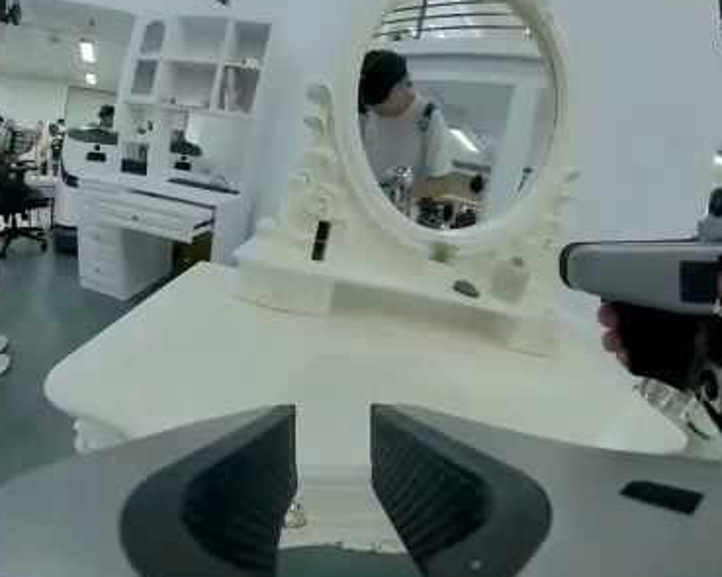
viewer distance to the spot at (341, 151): 53 cm
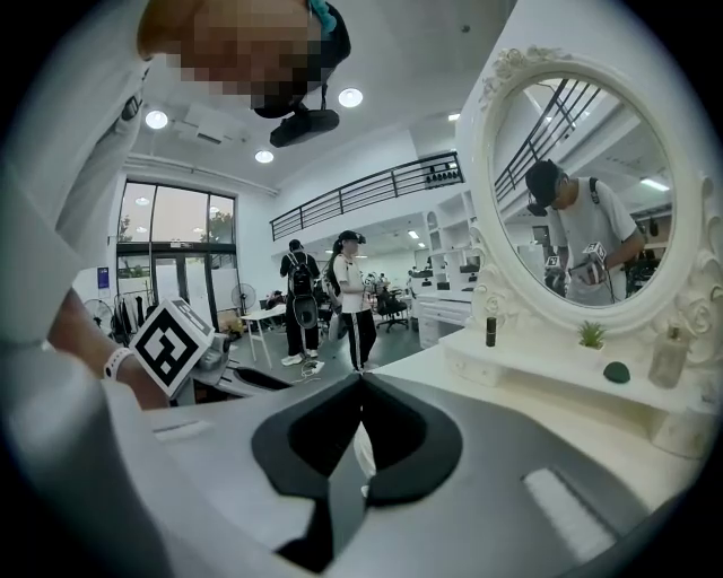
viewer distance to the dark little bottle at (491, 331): 36 cm
